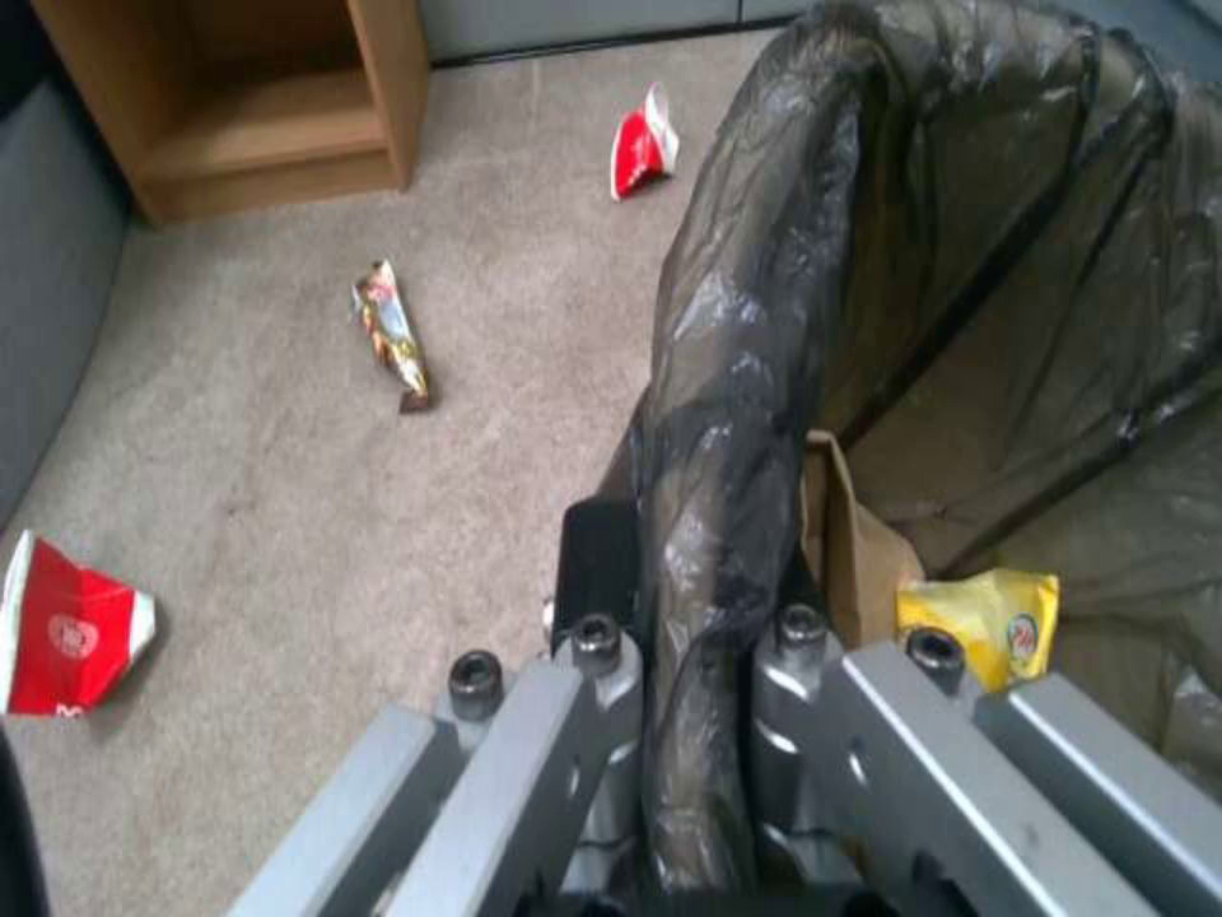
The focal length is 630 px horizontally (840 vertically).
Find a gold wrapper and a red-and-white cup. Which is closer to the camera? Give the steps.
Gold wrapper: at (396, 334), depth ≈ 73.9 cm
Red-and-white cup: at (644, 139), depth ≈ 88.1 cm
Comparison: 73.9 < 88.1
Closer to the camera: gold wrapper
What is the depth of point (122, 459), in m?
0.711
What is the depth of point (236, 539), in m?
0.643
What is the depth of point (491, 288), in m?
0.814
